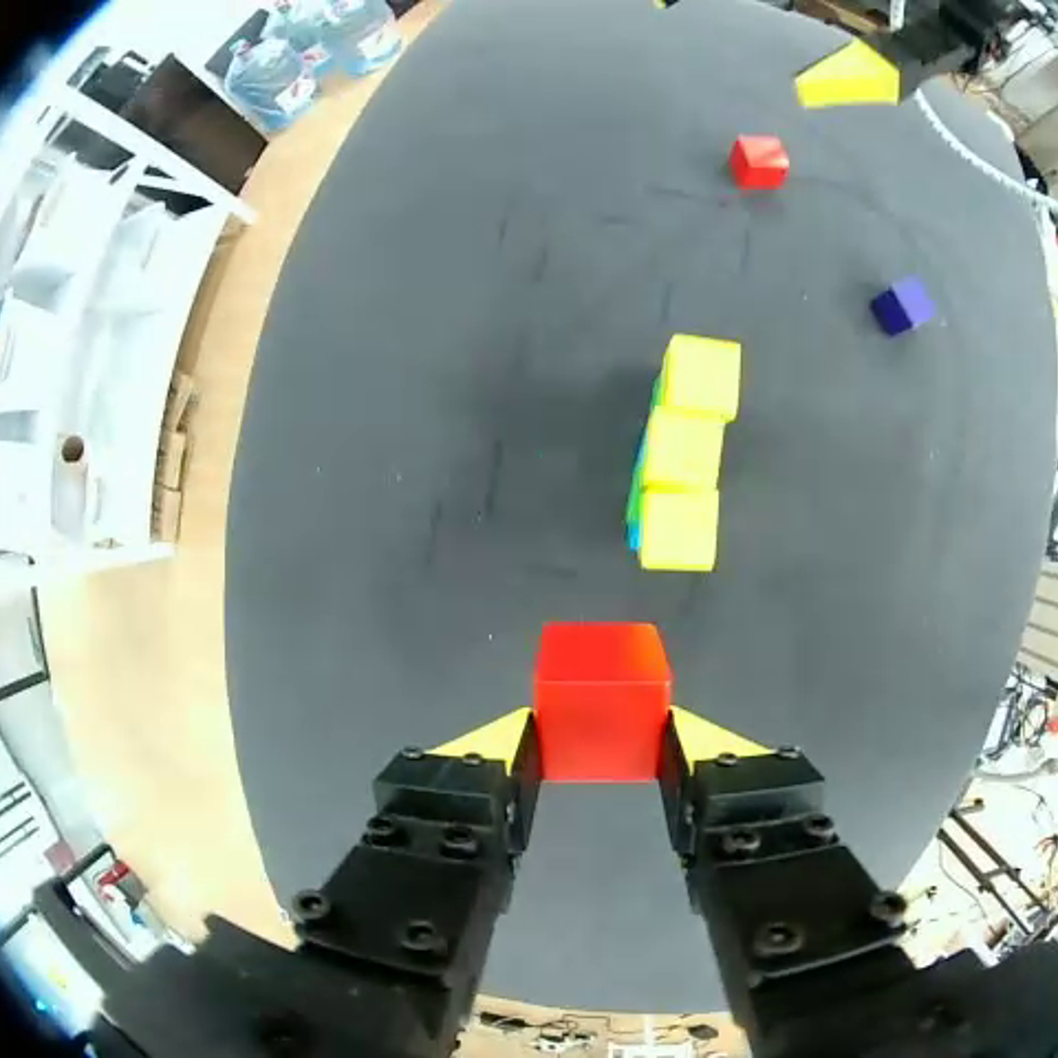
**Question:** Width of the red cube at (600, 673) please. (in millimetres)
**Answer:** 31mm

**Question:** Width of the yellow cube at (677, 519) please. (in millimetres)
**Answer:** 32mm

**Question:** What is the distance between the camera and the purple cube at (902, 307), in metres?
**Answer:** 0.229m

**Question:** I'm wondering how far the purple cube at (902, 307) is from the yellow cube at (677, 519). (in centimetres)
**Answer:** 22.6cm

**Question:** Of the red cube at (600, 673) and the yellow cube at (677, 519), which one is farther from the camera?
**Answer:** the yellow cube

